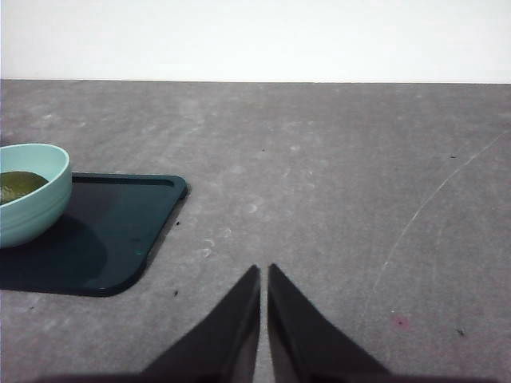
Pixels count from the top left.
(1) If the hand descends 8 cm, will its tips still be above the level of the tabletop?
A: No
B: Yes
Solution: B
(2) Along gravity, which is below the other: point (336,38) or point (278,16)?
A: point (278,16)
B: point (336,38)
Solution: B
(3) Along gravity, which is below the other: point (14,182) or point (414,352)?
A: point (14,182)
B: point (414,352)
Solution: B
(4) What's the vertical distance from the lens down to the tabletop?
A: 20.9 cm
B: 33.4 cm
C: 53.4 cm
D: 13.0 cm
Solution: A
